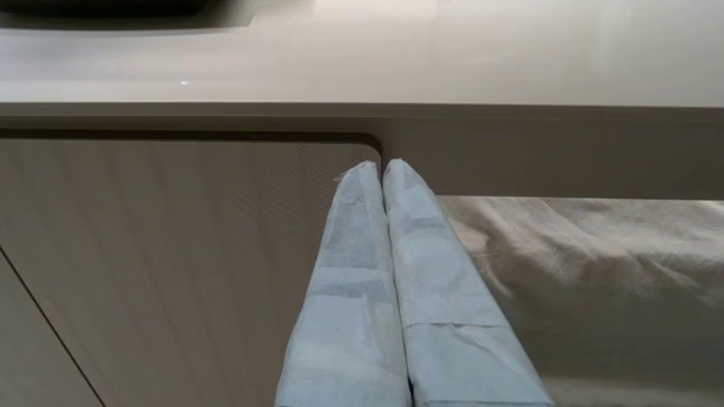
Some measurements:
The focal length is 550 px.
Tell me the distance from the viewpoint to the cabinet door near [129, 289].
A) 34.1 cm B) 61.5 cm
B
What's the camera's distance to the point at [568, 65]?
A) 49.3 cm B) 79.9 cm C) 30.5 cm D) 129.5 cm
A
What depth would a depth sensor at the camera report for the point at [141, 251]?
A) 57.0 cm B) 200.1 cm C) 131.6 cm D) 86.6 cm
A
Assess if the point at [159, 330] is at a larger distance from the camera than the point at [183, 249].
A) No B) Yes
B
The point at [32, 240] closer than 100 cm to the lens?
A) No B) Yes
B
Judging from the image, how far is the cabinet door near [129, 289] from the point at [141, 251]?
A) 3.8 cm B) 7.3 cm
B
